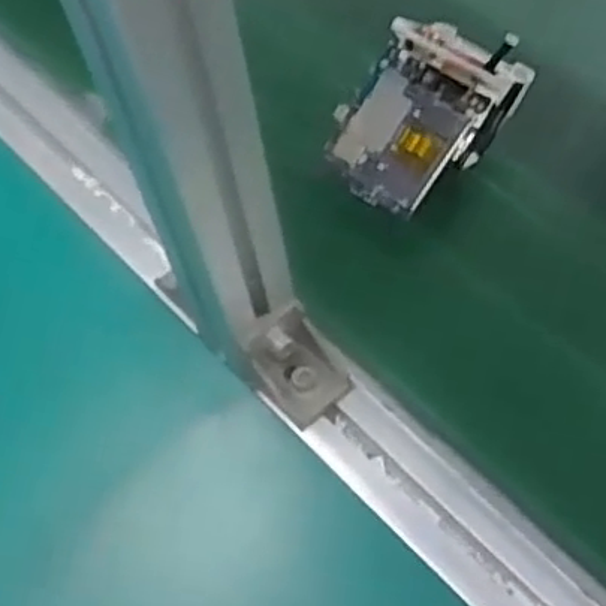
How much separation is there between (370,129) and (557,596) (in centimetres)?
26.4

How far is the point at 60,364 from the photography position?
0.55m

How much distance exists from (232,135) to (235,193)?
0.03 m

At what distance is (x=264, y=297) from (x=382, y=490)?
10.7 centimetres

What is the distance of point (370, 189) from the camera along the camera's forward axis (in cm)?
50.6

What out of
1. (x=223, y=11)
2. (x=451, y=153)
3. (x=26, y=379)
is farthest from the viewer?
(x=26, y=379)

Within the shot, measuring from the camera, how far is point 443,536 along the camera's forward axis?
1.380 ft

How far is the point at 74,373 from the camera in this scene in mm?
551

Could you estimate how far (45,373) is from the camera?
0.55 m

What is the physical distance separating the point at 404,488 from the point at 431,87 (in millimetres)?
219

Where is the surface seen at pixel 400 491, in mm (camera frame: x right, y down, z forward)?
(46, 89, 433)

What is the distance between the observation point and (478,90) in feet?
1.62

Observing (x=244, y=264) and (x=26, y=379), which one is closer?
(x=244, y=264)

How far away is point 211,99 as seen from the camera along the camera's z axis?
317 millimetres

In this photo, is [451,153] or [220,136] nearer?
[220,136]

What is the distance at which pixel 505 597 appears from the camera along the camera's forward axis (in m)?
0.40

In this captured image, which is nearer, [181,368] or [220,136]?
[220,136]

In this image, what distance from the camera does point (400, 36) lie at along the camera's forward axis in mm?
522

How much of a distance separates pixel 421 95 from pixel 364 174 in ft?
0.18

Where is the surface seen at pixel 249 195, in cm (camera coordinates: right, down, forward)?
(-2.1, -4.3, 36.8)

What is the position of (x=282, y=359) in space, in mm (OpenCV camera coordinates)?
(-10, 28, 451)

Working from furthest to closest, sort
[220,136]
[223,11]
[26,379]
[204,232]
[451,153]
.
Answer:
[26,379], [451,153], [204,232], [220,136], [223,11]

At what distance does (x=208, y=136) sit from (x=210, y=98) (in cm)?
1.7
